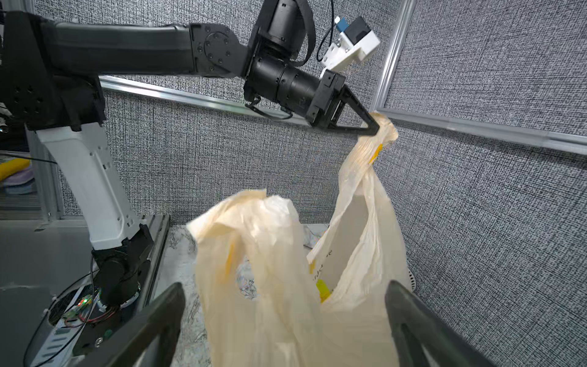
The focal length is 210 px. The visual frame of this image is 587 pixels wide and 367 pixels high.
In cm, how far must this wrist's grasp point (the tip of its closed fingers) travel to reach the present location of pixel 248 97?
28.6

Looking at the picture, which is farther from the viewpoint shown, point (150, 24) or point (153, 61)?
point (150, 24)

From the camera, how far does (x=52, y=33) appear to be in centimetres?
26.4

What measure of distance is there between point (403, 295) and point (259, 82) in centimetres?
29.8

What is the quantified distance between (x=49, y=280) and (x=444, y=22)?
121.4cm

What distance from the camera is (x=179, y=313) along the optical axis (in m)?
0.088

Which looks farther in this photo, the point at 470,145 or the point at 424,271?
the point at 424,271

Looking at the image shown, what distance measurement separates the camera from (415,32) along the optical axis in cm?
72.7

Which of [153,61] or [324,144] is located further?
[324,144]

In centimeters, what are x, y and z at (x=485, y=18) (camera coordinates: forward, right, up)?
(53.4, 52.0, 38.9)

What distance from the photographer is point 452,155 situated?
0.588 metres

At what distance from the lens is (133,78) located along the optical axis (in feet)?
1.915

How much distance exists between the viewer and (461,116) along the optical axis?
0.570 m

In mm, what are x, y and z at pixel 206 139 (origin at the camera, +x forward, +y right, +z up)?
(705, -273, 127)

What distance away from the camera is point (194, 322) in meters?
0.429

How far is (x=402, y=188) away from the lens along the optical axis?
2.385ft

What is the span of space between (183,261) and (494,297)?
0.777 meters

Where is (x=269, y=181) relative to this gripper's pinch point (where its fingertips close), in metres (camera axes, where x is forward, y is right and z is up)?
(0.723, -0.069, 0.039)

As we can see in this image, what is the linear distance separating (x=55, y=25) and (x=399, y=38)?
0.937 m

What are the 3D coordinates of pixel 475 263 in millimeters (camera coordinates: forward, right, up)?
(513, 475, -198)

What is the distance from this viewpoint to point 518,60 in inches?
18.32

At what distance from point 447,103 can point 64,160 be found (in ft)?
2.909

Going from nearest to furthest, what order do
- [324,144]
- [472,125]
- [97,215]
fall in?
[97,215], [472,125], [324,144]

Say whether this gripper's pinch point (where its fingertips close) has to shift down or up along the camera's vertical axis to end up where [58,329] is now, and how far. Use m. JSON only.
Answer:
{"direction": "down", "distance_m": 0.202}

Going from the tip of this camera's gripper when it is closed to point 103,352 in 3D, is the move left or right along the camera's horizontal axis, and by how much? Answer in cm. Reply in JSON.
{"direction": "left", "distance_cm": 5.0}

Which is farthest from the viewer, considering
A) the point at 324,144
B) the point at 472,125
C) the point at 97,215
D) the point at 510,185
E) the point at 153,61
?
the point at 324,144

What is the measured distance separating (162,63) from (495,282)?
78.1 centimetres
